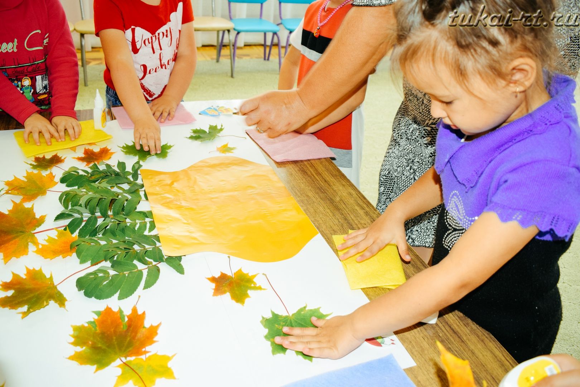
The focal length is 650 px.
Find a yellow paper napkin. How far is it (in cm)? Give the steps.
Pixel: (66, 144)
Edge pixels: (21, 147), (111, 135)
Apparent span = sqrt((111 - 21)**2 + (147 - 135)**2) = 91 px
Actual span ~ 15.0 cm
Depth = focal length * actual span / apparent span = 650 * 15.0 / 91 = 107.1 cm
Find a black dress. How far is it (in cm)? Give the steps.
Pixel: (512, 293)
Edge pixels: (439, 211), (554, 340)
Apparent span = sqrt((554 - 439)**2 + (340 - 211)**2) = 173 px
Actual span ~ 22.2 cm
Depth = focal length * actual span / apparent span = 650 * 22.2 / 173 = 83.4 cm
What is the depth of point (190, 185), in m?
0.97
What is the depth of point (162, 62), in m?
1.29
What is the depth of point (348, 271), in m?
0.84
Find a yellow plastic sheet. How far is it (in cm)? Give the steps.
Pixel: (226, 210)
Edge pixels: (148, 194), (317, 231)
Apparent span = sqrt((317 - 148)**2 + (231 - 194)**2) = 173 px
Actual span ~ 24.5 cm
Depth = focal length * actual span / apparent span = 650 * 24.5 / 173 = 92.1 cm
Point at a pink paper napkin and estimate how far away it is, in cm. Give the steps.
Pixel: (291, 146)
Edge pixels: (246, 132), (334, 154)
Apparent span = sqrt((334 - 246)**2 + (154 - 132)**2) = 91 px
Actual span ~ 15.3 cm
Depth = focal length * actual span / apparent span = 650 * 15.3 / 91 = 109.3 cm
